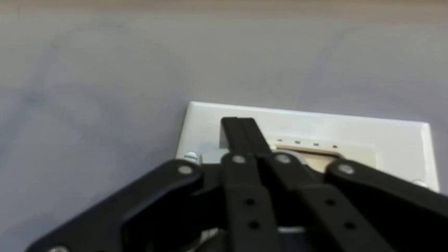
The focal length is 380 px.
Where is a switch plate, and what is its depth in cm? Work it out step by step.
Position in the image: (334, 123)
Edge pixels: (182, 127), (434, 157)
Size in pixels = √((434 - 182)² + (157 - 127)²) = 254 px
Actual size ≈ 11.0 cm
Distance from the camera = focal length × actual size / size in pixels = 380 × 11.0 / 254 = 16.5 cm
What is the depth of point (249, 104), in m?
0.194
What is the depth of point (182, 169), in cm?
11.9
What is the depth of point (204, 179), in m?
0.124
